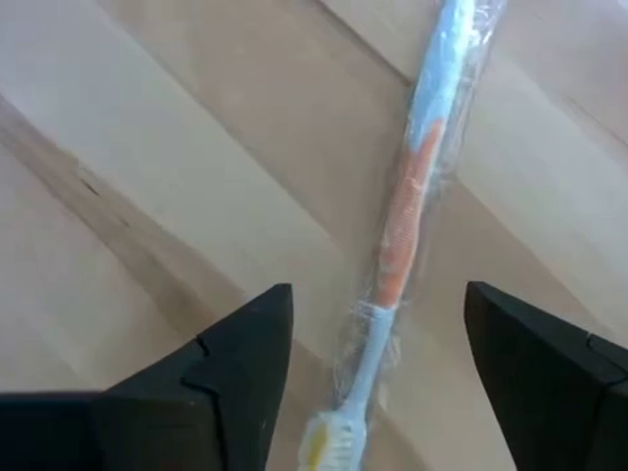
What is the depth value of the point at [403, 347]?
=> 0.137 meters
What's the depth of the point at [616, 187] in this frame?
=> 0.137 meters
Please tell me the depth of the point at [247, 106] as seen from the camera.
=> 0.145 meters
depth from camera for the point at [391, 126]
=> 0.142 meters
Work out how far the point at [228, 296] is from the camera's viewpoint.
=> 0.141 meters
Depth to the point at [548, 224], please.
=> 0.137 meters
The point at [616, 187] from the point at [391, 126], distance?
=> 0.080 meters
